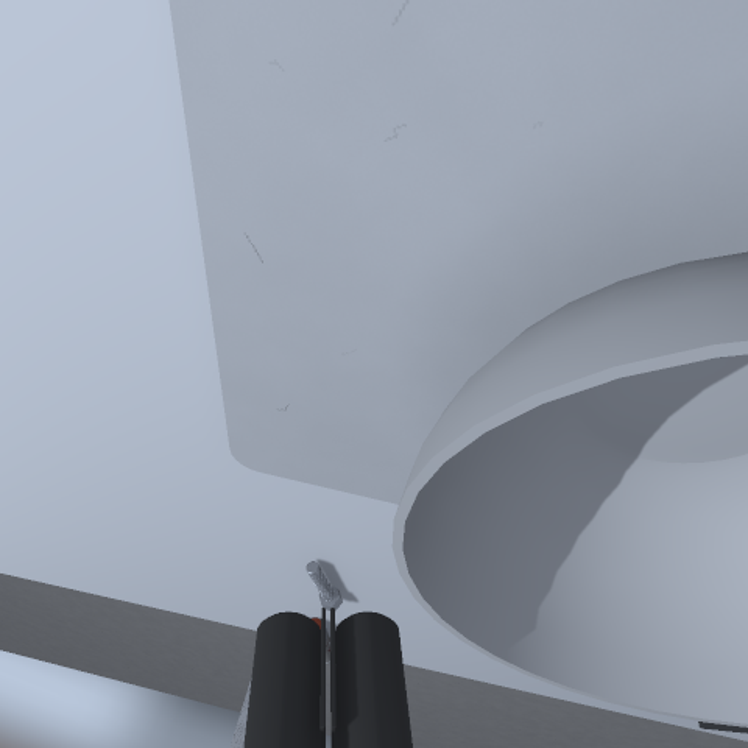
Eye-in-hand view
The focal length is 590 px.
### In the gripper's own frame, what is the left/right and up/down move toward point (169, 103)?
46 millimeters left, 69 millimeters up

### How much more must the gripper move forward for its fingers to be level with point (169, 103)?
about 122 millimeters

### Report the horizontal and vertical correction that brings the gripper in line with point (602, 75).
64 millimeters right, 79 millimeters up

### With respect to the TCP, which is closer, the bowl at (644, 496) or the bolt at (324, 586)?
the bowl

